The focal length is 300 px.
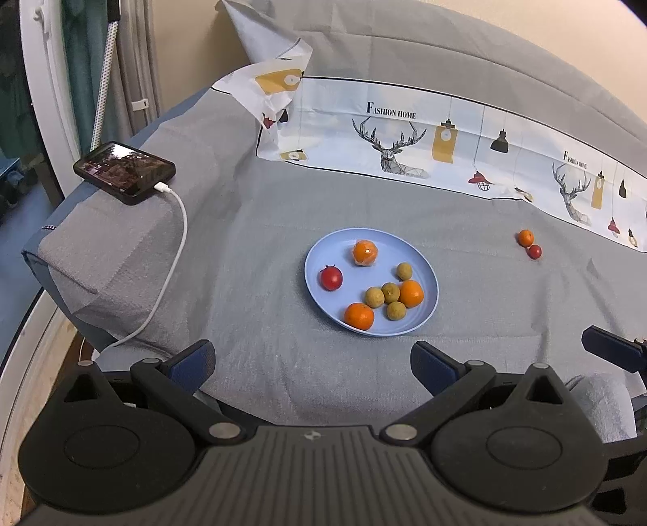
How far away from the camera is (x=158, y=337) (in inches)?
10.69

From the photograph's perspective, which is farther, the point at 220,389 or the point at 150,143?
the point at 150,143

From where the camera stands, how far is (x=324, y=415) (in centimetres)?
30.7

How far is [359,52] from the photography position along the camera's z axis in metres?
0.570

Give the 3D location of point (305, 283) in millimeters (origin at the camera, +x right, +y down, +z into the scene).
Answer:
(-13, 18, 416)

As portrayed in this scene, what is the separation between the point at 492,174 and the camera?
2.219 ft

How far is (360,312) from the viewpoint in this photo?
35.7 cm

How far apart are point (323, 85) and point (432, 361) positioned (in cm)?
70.2

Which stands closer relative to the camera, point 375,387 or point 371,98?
point 375,387

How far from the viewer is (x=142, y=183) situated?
282mm

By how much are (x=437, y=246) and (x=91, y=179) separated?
0.540 m

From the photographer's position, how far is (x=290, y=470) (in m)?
0.048

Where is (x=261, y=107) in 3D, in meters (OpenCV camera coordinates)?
(-0.114, -0.352, 0.573)

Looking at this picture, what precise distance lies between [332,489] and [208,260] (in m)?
0.378

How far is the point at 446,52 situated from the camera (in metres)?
0.534

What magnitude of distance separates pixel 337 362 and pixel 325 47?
67.0 cm

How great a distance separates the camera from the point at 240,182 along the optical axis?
48.8cm

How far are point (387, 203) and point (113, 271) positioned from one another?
0.491 m

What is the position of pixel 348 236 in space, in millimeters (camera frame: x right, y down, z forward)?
(53, -54, 469)

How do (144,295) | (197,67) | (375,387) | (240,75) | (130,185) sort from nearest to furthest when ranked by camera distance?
(144,295)
(130,185)
(375,387)
(240,75)
(197,67)

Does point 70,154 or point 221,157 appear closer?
point 221,157

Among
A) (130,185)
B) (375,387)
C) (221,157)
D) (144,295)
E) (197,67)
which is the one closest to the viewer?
(144,295)

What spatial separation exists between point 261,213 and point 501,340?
0.442 m
